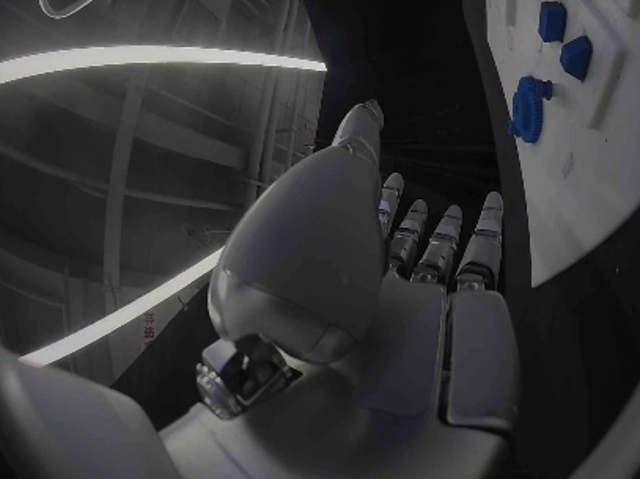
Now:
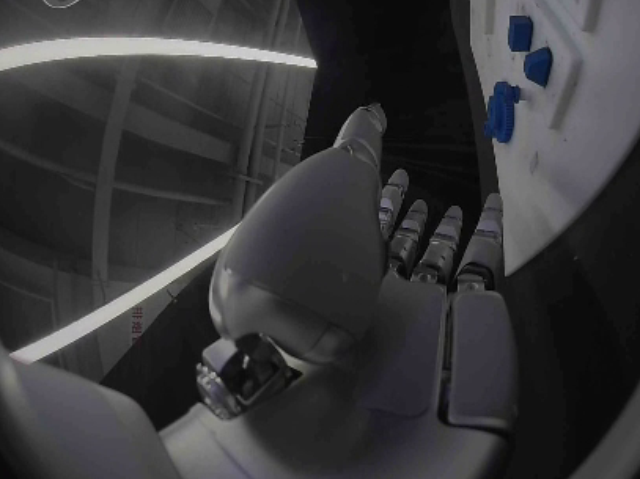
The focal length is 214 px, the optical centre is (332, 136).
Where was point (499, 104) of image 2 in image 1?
[526, 101]
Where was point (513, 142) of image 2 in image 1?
[541, 142]
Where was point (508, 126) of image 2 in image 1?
[536, 125]
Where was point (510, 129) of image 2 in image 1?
[538, 128]
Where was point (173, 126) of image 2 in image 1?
[184, 133]
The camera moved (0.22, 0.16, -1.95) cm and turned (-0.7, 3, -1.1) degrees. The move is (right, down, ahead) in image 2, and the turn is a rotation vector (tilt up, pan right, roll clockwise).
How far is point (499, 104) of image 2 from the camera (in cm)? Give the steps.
Match in image 1: (526, 101)
Lens distortion: too large to triangulate
Depth ~ 17.2 cm
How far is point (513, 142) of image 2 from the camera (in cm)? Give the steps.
Match in image 1: (541, 142)
Lens distortion: too large to triangulate
Depth ~ 16.2 cm
